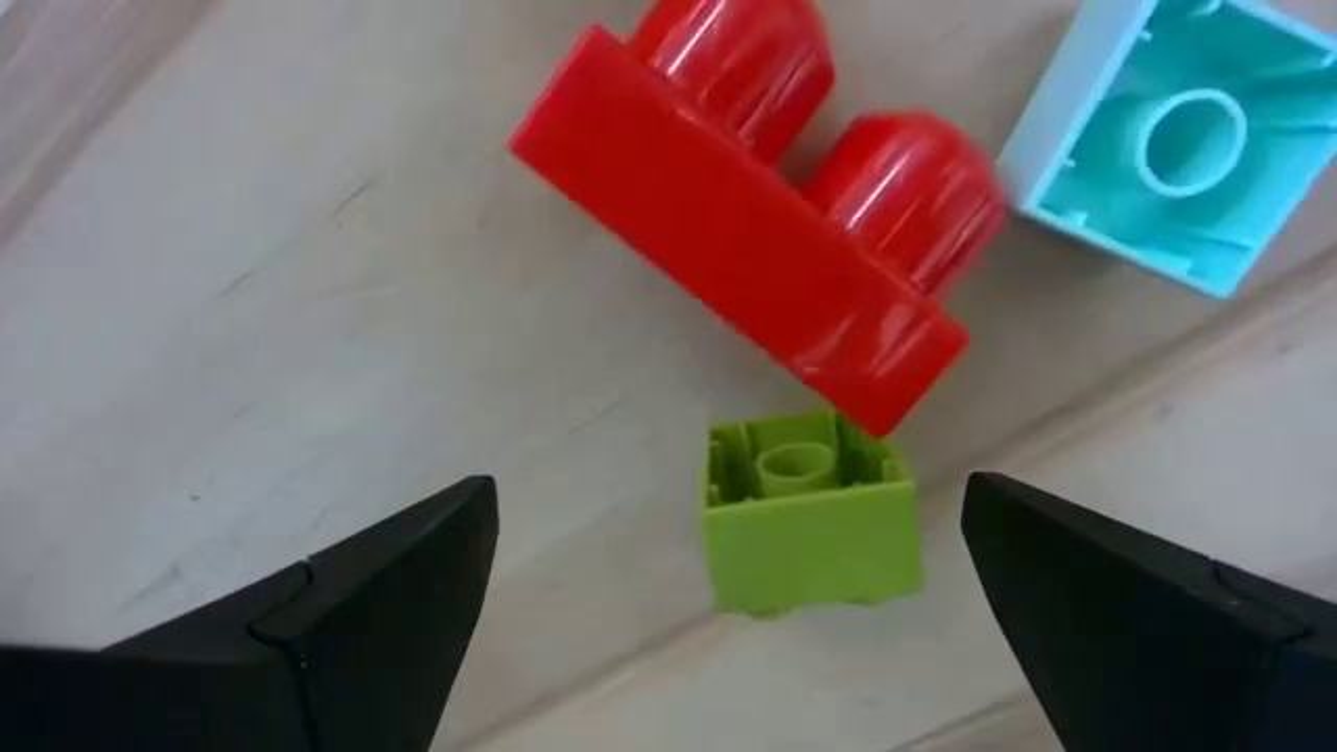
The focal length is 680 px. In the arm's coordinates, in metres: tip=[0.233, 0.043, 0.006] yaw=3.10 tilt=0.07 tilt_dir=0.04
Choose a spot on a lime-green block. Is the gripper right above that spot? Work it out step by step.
Lime-green block: pixel (807, 512)
Spot straight below the gripper: (736, 499)
Offset right in the image ≈ 0.010 m
Offset up in the image ≈ 0.003 m
Image right, in the arm's axes = (cos(yaw), sin(yaw)) = (cos(3.10), sin(3.10)) = (-0.999, 0.042)
Image up, in the arm's axes = (-sin(yaw), cos(yaw)) = (-0.042, -0.999)
Move = offset right × image right + offset up × image up = 0.010 × (-0.999, 0.042) + 0.003 × (-0.042, -0.999) = (-0.010, -0.003) m
Goal = tip + move = (0.233, 0.043) + (-0.010, -0.003) = (0.223, 0.040) m
Length of the move = √((-0.010)² + (-0.003)²) = 0.010 m
Lined up (within 0.02 m)? 0.010 < 0.02, so yes
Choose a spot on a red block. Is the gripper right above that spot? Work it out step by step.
Red block: pixel (755, 199)
Spot straight below the gripper: (736, 499)
Offset right in the image ≈ 0.001 m
Offset up in the image ≈ 0.048 m
Image right, in the arm's axes = (cos(yaw), sin(yaw)) = (cos(3.10), sin(3.10)) = (-0.999, 0.042)
Image up, in the arm's axes = (-sin(yaw), cos(yaw)) = (-0.042, -0.999)
Move = offset right × image right + offset up × image up = 0.001 × (-0.999, 0.042) + 0.048 × (-0.042, -0.999) = (-0.003, -0.048) m
Goal = tip + move = (0.233, 0.043) + (-0.003, -0.048) = (0.230, -0.005) m
Length of the move = √((-0.003)² + (-0.048)²) = 0.048 m
Lined up (within 0.02 m)? 0.048 ≥ 0.02, so no
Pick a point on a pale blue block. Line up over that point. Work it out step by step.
Pale blue block: pixel (1160, 136)
Spot straight below the gripper: (736, 499)
Offset right in the image ≈ 0.055 m
Offset up in the image ≈ 0.055 m
Image right, in the arm's axes = (cos(yaw), sin(yaw)) = (cos(3.10), sin(3.10)) = (-0.999, 0.042)
Image up, in the arm's axes = (-sin(yaw), cos(yaw)) = (-0.042, -0.999)
Move = offset right × image right + offset up × image up = 0.055 × (-0.999, 0.042) + 0.055 × (-0.042, -0.999) = (-0.057, -0.053) m
Goal = tip + move = (0.233, 0.043) + (-0.057, -0.053) = (0.176, -0.010) m
Length of the move = √((-0.057)² + (-0.053)²) = 0.078 m
Lined up already (within 0.02 m)? 0.078 ≥ 0.02, so no
